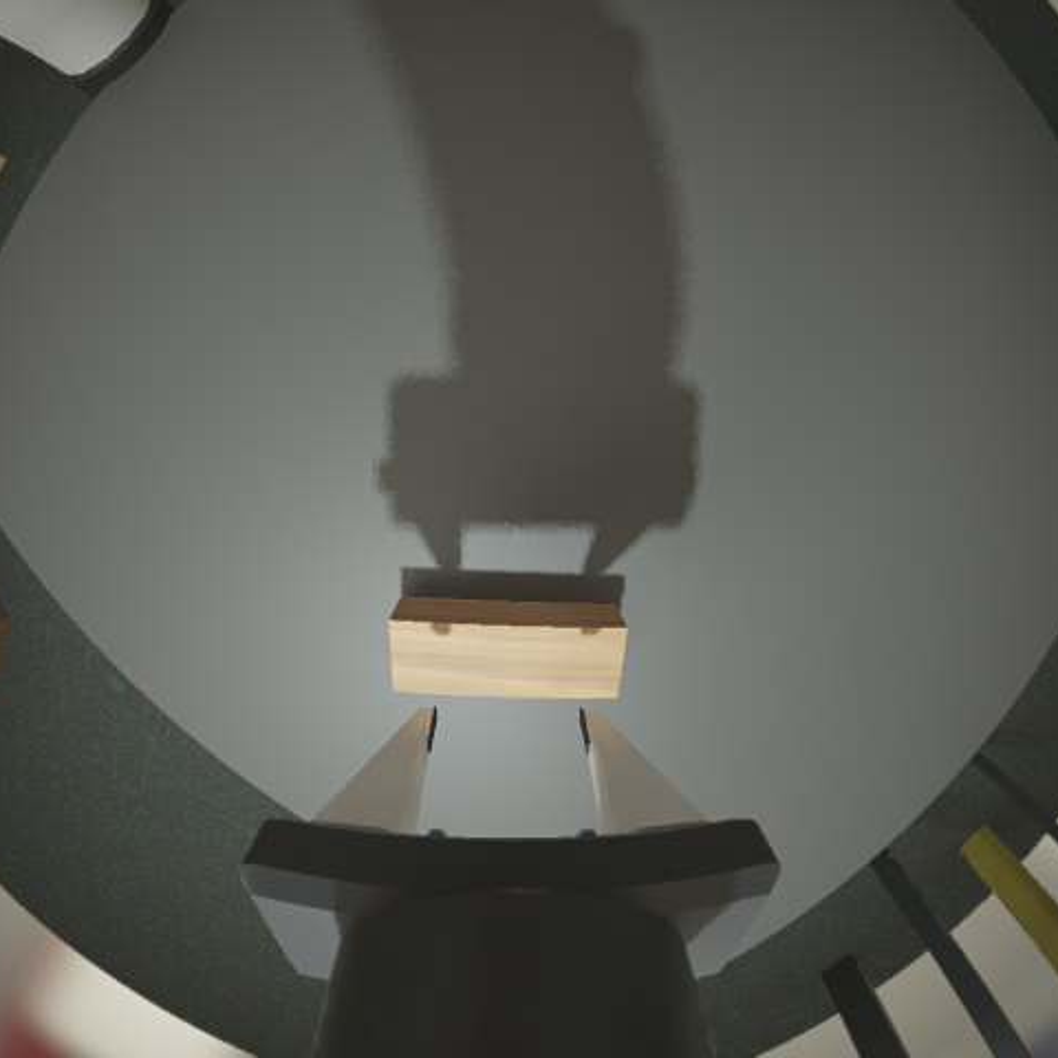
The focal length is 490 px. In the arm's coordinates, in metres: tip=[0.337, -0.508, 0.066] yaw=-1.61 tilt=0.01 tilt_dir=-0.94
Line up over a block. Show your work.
Block: at (508, 649)
Going straight down, the gripper lands at: (507, 668)
Error right in the image ≈ 0.001 m
Error up in the image ≈ 0.010 m
Image right, in the arm's axes = (cos(yaw), sin(yaw)) = (cos(-1.61), sin(-1.61)) = (-0.039, -0.999)
Image up, in the arm's axes = (-sin(yaw), cos(yaw)) = (0.999, -0.039)
Move = error right × image right + error up × image up = 0.001 × (-0.039, -0.999) + 0.010 × (0.999, -0.039) = (0.010, -0.001) m
New position = tip + move = (0.337, -0.508) + (0.010, -0.001) = (0.347, -0.509) m
Distance to move = √(0.010² + (-0.001)²) = 0.010 m
Lined up to begin with (within 0.02 m)? 0.010 < 0.02, so yes
